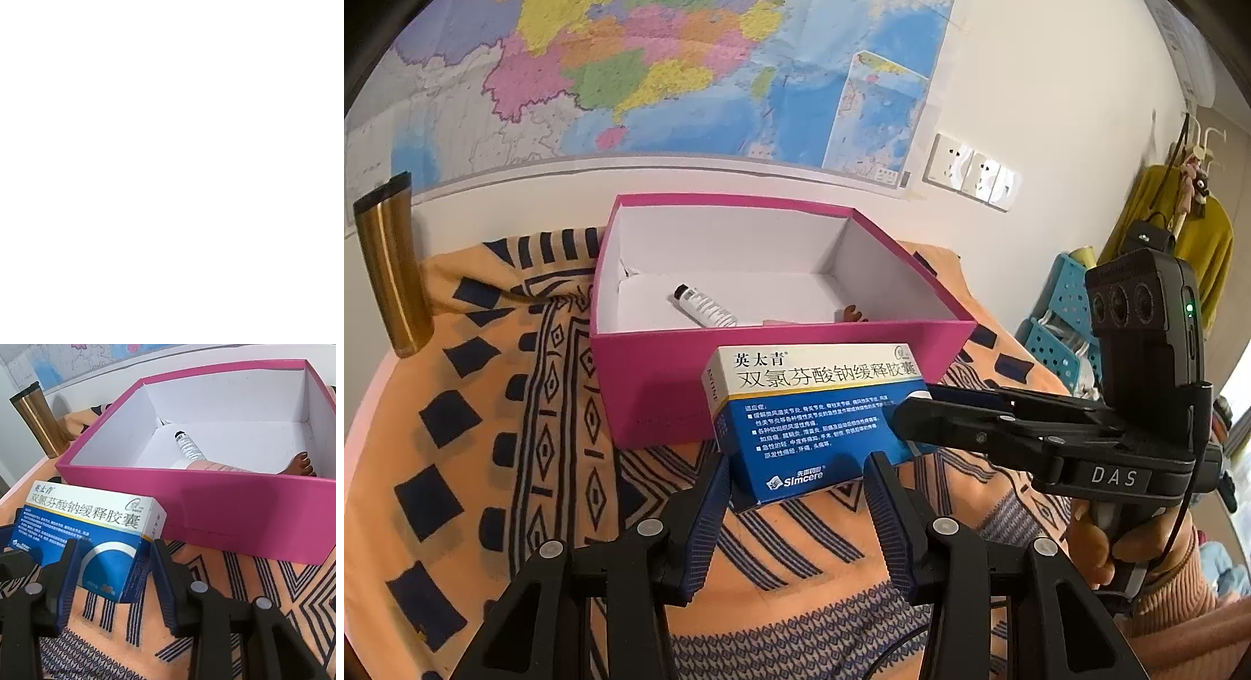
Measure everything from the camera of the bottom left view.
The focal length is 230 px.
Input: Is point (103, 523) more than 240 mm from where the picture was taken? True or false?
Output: false
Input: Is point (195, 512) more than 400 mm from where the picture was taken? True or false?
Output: false
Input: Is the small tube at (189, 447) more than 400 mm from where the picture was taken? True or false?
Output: false
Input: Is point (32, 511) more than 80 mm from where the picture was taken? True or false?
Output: true
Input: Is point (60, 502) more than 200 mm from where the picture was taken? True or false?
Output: false
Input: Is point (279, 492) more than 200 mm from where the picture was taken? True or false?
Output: false
